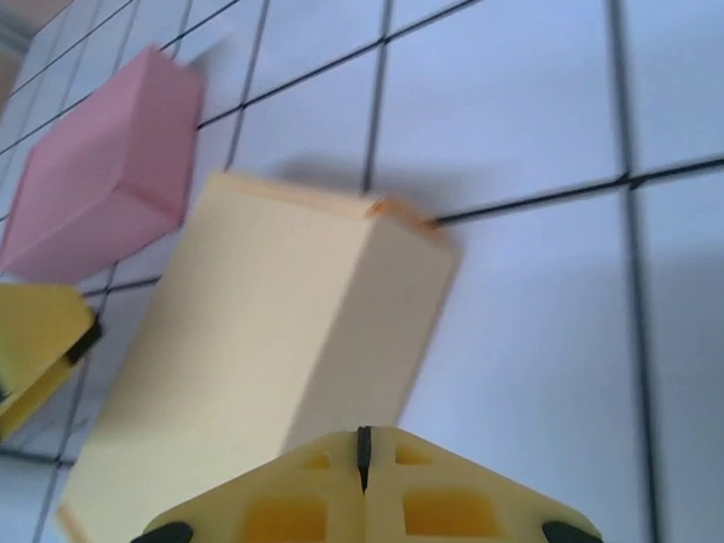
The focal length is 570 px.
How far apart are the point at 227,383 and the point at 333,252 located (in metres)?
0.055

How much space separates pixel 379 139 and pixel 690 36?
0.116 m

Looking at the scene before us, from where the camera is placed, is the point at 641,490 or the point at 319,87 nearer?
the point at 641,490

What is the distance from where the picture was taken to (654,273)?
0.152m

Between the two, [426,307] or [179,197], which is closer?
[426,307]

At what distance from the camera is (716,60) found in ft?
0.528

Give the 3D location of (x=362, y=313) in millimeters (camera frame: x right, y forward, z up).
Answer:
(0, 168, -12)

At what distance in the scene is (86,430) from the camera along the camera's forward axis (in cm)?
30.3

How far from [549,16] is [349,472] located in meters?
0.189

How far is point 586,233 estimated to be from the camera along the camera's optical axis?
0.168m

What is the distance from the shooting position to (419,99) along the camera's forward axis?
23.2cm

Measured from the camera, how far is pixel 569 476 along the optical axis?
0.488 ft

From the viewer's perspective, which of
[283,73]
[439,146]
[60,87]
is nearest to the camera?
[439,146]

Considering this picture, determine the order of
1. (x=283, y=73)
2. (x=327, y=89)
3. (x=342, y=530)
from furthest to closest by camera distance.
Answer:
(x=283, y=73)
(x=327, y=89)
(x=342, y=530)

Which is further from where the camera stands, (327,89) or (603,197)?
(327,89)

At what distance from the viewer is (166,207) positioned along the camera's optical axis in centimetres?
30.5

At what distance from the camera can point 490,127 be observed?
0.204m

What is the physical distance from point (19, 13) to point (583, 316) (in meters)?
0.861

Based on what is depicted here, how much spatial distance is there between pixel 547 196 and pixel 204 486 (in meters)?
0.139

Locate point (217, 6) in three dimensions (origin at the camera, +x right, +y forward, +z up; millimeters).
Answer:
(-102, 390, 187)

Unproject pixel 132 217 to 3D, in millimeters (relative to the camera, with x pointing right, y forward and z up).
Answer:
(-126, 306, 29)

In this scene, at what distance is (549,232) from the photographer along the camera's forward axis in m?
0.176
